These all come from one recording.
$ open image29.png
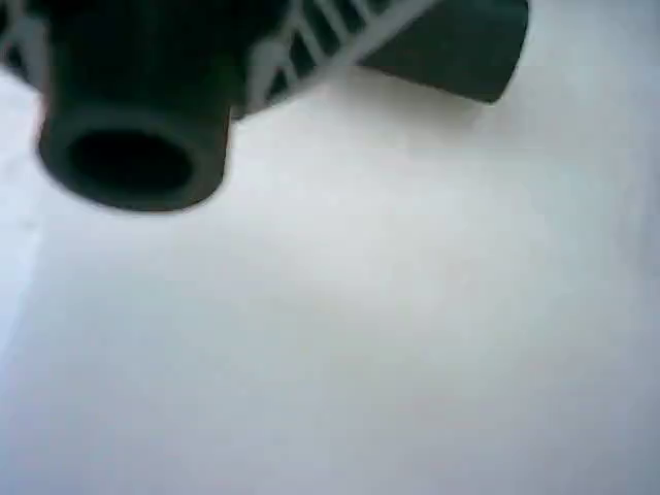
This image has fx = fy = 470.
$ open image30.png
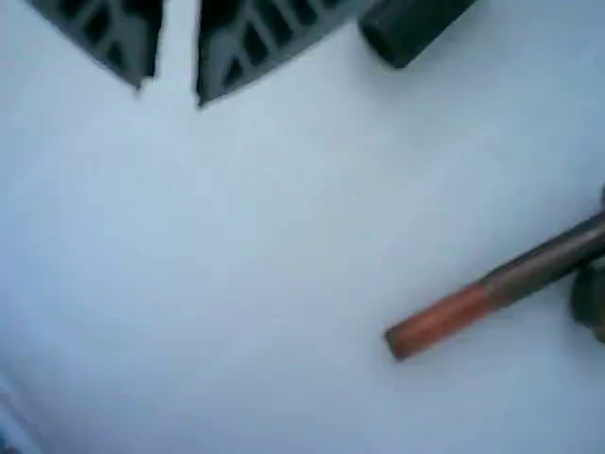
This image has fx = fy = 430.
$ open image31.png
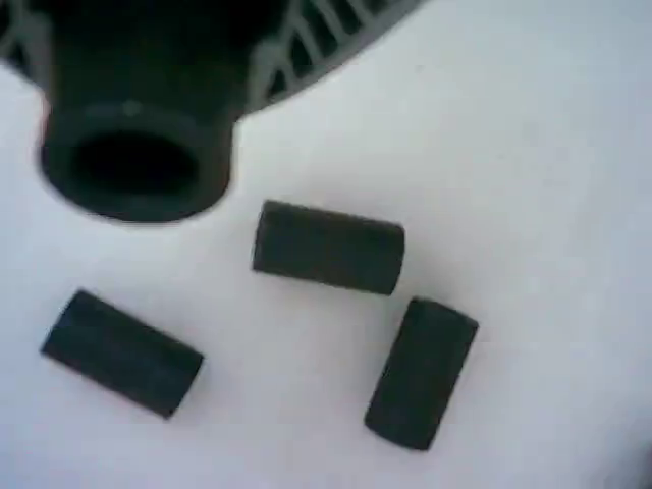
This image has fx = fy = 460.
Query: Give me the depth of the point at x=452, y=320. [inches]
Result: 9.0 in.
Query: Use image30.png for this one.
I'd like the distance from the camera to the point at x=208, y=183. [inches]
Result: 10.5 in.
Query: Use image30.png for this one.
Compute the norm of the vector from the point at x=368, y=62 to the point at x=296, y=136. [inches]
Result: 2.6 in.
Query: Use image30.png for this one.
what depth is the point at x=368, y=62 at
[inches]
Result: 10.9 in.
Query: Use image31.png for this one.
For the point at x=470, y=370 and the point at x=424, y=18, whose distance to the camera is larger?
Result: The point at x=424, y=18.
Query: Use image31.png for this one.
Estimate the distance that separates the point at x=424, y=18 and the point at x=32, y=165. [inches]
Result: 10.3 in.
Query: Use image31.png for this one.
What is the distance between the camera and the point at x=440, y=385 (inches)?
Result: 8.8 in.
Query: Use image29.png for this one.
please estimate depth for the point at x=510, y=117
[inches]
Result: 6.0 in.
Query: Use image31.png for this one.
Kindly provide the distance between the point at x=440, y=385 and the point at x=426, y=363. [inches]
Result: 0.5 in.
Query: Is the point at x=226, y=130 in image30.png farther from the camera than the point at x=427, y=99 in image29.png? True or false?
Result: True.
